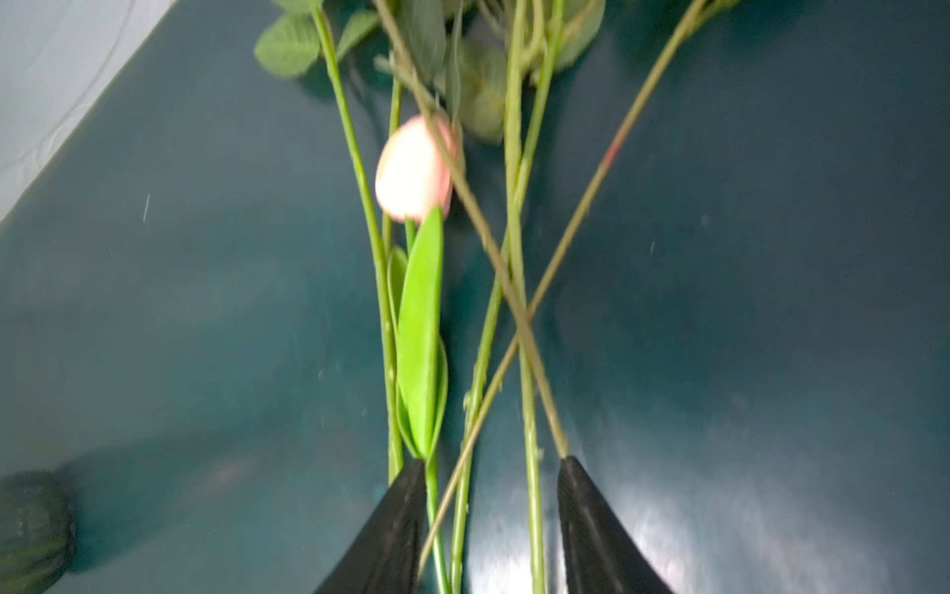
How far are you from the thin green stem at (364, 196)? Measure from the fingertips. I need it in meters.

It measures 0.147m.

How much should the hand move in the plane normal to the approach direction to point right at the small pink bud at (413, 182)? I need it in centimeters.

Go 3.1cm left and 6.3cm up.

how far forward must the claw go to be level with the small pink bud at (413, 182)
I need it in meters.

0.088m forward.

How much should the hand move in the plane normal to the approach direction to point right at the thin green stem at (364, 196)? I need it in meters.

It's 0.066m left and 0.050m up.

